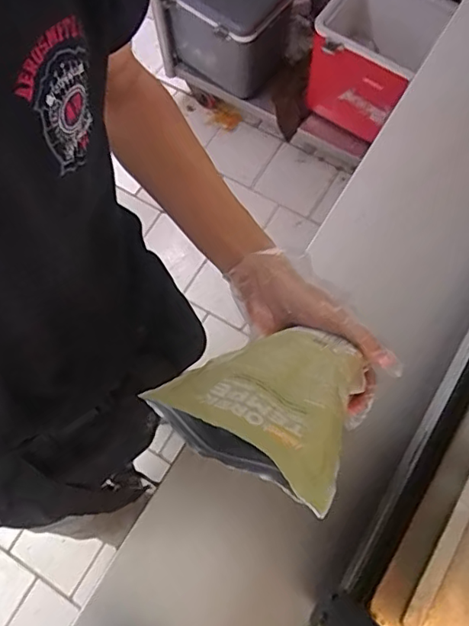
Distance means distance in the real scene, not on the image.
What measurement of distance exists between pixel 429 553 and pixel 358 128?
1260 mm

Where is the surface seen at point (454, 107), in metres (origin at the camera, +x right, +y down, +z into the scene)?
(0.417, -0.390, 1.035)

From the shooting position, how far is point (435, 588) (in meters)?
0.498

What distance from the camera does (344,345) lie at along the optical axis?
46.4cm

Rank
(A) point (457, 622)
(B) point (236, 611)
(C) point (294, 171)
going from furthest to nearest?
(C) point (294, 171)
(B) point (236, 611)
(A) point (457, 622)

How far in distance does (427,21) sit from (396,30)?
0.416 ft

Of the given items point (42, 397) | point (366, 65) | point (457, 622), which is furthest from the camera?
point (366, 65)

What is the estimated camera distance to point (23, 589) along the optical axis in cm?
141.2

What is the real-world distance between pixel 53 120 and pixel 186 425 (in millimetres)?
196

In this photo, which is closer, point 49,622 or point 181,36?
point 49,622

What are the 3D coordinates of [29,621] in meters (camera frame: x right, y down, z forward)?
(-0.520, 0.780, 1.386)

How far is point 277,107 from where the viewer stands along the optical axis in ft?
5.469

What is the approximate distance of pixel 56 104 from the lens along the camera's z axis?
0.284 meters

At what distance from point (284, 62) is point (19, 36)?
1587mm

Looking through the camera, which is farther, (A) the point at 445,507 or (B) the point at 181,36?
(B) the point at 181,36

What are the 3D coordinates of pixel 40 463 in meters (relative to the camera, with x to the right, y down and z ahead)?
(-0.174, 0.135, 0.485)

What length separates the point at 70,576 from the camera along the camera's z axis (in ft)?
4.598

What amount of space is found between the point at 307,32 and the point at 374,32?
20.5 centimetres

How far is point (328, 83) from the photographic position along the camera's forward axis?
1.521 m

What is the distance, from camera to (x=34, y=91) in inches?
10.49

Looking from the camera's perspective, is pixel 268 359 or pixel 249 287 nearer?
pixel 268 359

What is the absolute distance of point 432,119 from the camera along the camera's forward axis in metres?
1.064

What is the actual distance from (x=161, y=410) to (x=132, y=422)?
0.208m
